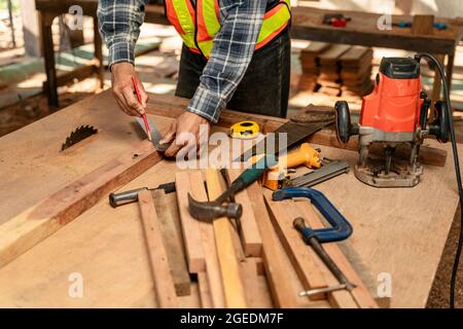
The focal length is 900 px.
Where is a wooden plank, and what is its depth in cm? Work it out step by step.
Location: (225, 249)
Edge pixels: (211, 169), (238, 307)
Apparent size = sqrt((238 - 211)**2 + (307 - 169)**2) = 141 px
Actual size ~ 27.1 cm
Depth = focal length * actual size / apparent size = 900 * 27.1 / 141 = 173.0 cm
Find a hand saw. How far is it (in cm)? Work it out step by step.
Location: (290, 138)
Edge pixels: (234, 160), (333, 119)
Apparent size = sqrt((333 - 234)**2 + (160 - 119)**2) = 107 px
Actual size ~ 27.4 cm
Depth = focal length * actual size / apparent size = 900 * 27.4 / 107 = 230.5 cm
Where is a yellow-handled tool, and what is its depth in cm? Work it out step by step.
Location: (290, 162)
Edge pixels: (263, 182), (316, 150)
Apparent size = sqrt((316 - 263)**2 + (182 - 150)**2) = 62 px
Actual size ~ 14.6 cm
Depth = focal length * actual size / apparent size = 900 * 14.6 / 62 = 211.9 cm
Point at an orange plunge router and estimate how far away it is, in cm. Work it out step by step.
Location: (393, 123)
Edge pixels: (379, 186), (407, 58)
Apparent size = sqrt((407 - 379)**2 + (186 - 58)**2) = 131 px
Actual size ~ 29.6 cm
Depth = focal length * actual size / apparent size = 900 * 29.6 / 131 = 203.4 cm
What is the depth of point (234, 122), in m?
2.42
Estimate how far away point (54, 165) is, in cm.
218.3
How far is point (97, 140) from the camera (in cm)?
233.4
